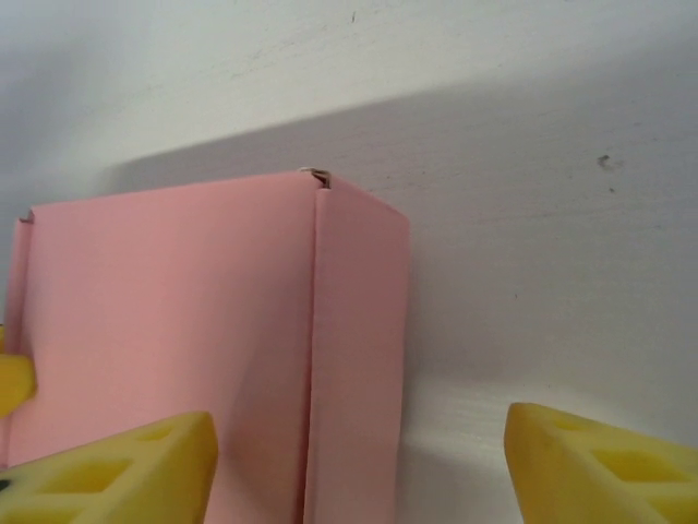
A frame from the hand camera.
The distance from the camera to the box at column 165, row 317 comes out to 11.1 centimeters.
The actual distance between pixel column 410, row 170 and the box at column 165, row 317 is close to 8.2 centimeters.
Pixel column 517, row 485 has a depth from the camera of 8.9 centimeters.
